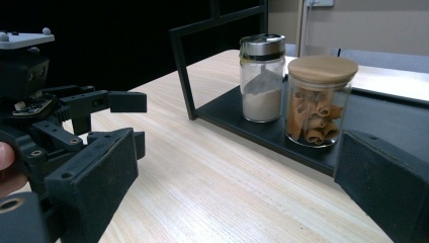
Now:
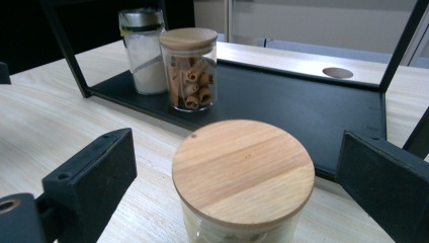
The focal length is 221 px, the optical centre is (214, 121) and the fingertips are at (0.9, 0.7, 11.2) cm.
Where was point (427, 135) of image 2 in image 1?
out of view
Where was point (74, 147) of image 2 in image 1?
[195, 176]
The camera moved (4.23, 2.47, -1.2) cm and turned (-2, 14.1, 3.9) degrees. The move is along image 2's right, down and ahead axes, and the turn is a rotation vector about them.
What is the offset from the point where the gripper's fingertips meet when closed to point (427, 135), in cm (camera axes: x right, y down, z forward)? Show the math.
Same point in image 1: out of view, so can't triangulate
Depth ~ 19.0 cm
Right of the camera ~ 18.5 cm
Down from the camera ~ 1.2 cm
Offset = (right, down, depth) - fingertips = (18.5, 1.2, 19.0) - (0.9, 0.7, 11.2) = (17.6, 0.5, 7.8) cm
Would closing now pinch that exact spot? no
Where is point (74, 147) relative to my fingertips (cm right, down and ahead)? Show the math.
Same point in image 1: (195, 176)
Lens distortion: too large to triangulate
Depth ~ 27.0 cm
Right of the camera ~ -17.3 cm
Down from the camera ~ 3.2 cm
Offset = (right, down, depth) - fingertips = (-17.3, 3.2, 27.0) - (0.9, 0.7, 11.2) = (-18.2, 2.5, 15.8) cm
Would closing now pinch that exact spot? no
